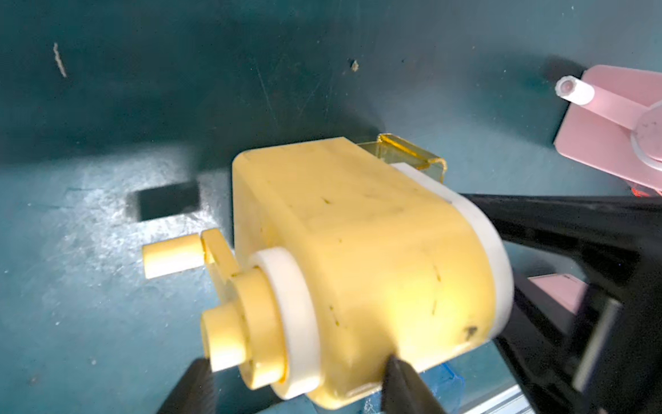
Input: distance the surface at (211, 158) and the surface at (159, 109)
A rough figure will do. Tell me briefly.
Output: Approximately 1 inch.
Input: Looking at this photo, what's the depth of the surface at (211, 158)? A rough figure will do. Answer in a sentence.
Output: That's 5 inches.
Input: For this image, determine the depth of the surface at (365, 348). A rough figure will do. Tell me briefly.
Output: 4 inches or so.
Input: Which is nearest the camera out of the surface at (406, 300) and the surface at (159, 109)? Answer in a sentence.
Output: The surface at (406, 300) is nearer.
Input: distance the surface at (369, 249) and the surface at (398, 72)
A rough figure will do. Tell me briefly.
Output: About 4 inches.
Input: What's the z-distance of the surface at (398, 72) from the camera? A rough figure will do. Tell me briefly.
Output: 6 inches or so.
